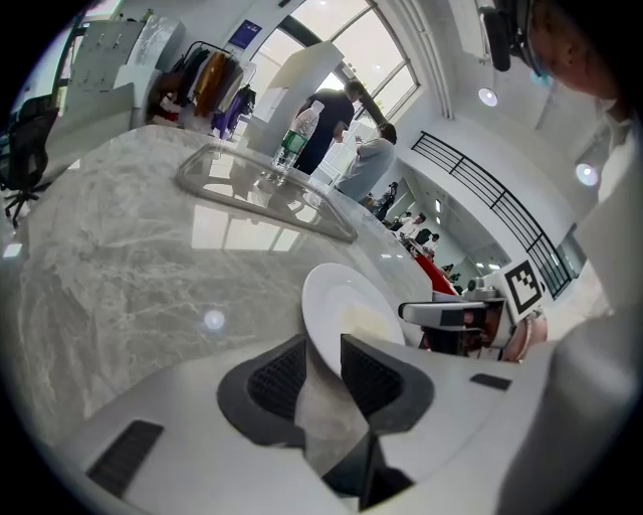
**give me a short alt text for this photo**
wrist-camera view of a gripper at a white plate on a marbled table in a bright indoor space.

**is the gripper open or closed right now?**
it's open

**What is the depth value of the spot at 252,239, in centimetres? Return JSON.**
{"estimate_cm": 15.8}

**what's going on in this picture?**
a gripper reaches toward a white plate on a shiny grey marbled table, with a tray, a bottle, a clothes rack and several people in a bright room behind it.

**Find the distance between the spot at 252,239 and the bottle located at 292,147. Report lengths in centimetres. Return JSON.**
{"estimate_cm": 36.6}

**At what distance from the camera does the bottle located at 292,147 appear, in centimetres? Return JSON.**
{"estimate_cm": 37.2}

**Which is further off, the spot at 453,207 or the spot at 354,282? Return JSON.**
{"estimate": "spot at 453,207"}

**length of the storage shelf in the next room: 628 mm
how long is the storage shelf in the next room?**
628 mm

